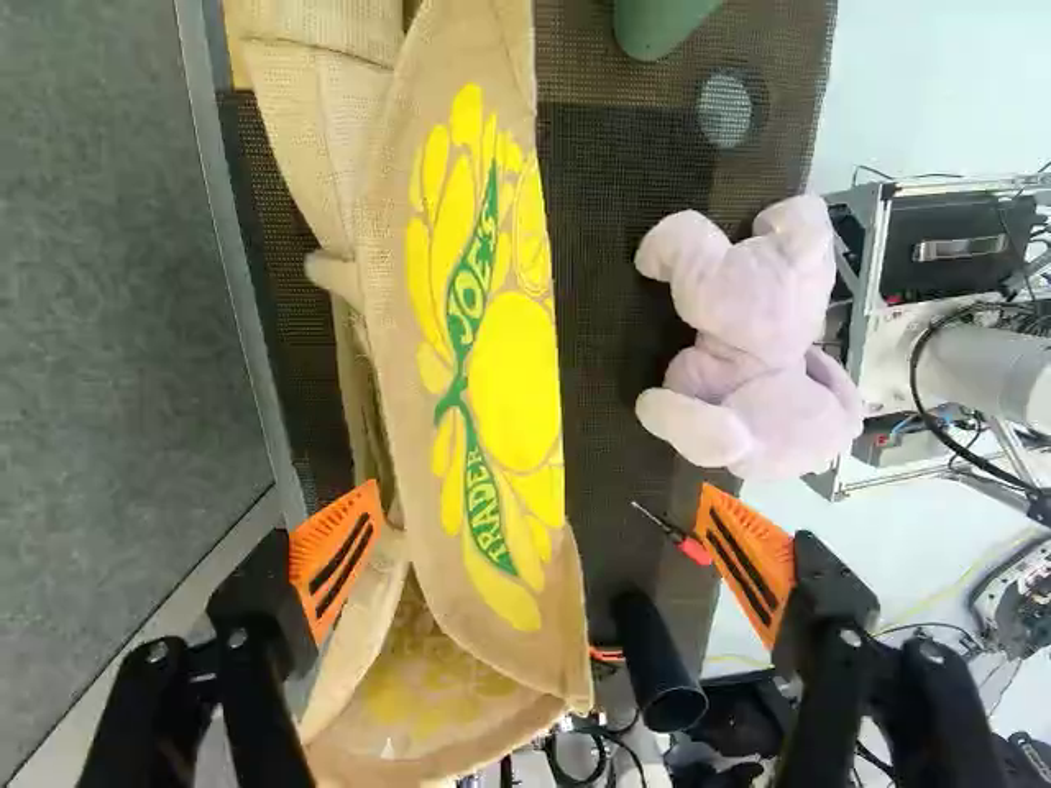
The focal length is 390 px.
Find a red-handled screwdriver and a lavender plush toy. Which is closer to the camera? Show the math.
Red-handled screwdriver: at (683, 540), depth ~ 59.6 cm
Lavender plush toy: at (752, 401), depth ~ 37.0 cm
Compare the depths: 37.0 < 59.6
Closer to the camera: lavender plush toy
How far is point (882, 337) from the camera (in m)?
0.616
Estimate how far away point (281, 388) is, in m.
0.457
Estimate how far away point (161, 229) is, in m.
0.306
